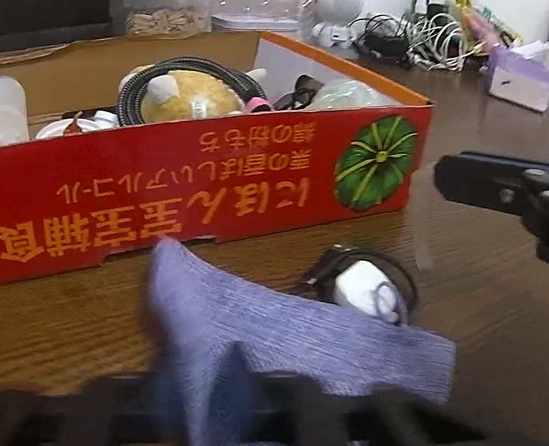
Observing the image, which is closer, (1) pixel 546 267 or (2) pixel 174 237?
(2) pixel 174 237

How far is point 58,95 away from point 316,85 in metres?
0.218

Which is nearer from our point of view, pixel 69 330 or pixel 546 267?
pixel 69 330

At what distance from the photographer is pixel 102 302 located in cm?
19.1

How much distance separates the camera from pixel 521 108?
0.616 meters

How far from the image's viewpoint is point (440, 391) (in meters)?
0.163

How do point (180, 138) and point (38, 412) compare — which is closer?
point (38, 412)

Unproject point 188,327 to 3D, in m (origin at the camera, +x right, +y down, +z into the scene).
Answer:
(-0.031, 0.038, 0.165)

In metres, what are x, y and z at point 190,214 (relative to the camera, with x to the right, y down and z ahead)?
(-0.039, -0.004, 0.218)

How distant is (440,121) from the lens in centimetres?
48.2

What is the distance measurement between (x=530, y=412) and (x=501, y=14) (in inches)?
39.88

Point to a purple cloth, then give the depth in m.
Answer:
(269, 324), 0.179 m

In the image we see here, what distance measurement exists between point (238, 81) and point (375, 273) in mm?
151

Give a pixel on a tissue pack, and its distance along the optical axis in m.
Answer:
[531, 74], 0.604 m

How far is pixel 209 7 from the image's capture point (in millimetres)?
543

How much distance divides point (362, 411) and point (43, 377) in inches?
4.88

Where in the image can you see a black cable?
(323, 272)

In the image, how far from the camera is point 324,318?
0.608 ft

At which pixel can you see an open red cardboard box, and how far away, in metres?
(107, 204), 0.194 metres

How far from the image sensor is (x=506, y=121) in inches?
21.10

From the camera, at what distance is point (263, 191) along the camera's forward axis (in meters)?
0.231
